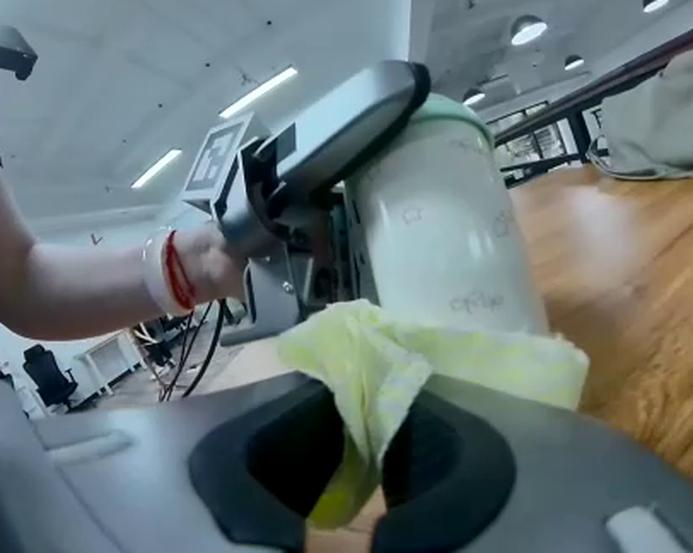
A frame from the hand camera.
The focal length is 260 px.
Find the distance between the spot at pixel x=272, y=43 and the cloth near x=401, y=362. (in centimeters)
around 428.6 cm
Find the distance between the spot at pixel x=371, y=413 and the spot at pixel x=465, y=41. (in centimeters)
around 565.4 cm
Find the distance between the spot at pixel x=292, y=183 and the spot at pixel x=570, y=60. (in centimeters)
around 739.0 cm
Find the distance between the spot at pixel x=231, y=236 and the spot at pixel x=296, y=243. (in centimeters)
around 3.7 cm
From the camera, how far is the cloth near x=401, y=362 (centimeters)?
around 9.1 cm
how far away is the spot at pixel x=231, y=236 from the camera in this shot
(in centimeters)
around 13.7 cm
